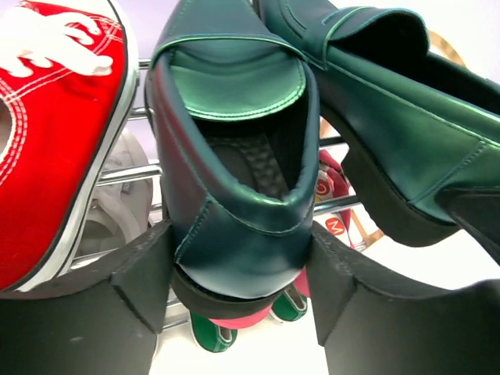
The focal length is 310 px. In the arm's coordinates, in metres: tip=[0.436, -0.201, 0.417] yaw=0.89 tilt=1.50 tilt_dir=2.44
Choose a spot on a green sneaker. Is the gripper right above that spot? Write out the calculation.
Green sneaker: at (216, 339)
Where the gripper would land: (198, 341)
Error right in the image ≈ 0.021 m
Error up in the image ≈ -0.001 m
Image right, in the arm's axes = (cos(yaw), sin(yaw)) = (cos(0.89), sin(0.89)) = (0.629, 0.777)
Image up, in the arm's axes = (-sin(yaw), cos(yaw)) = (-0.777, 0.629)
Move = error right × image right + error up × image up = 0.021 × (0.629, 0.777) + (-0.001) × (-0.777, 0.629) = (0.014, 0.016) m
New position = tip + move = (0.436, -0.201) + (0.014, 0.016) = (0.450, -0.185) m
Distance to move = √(0.014² + 0.016²) = 0.021 m
Lined up (within 0.02 m)? 0.021 ≥ 0.02, so no
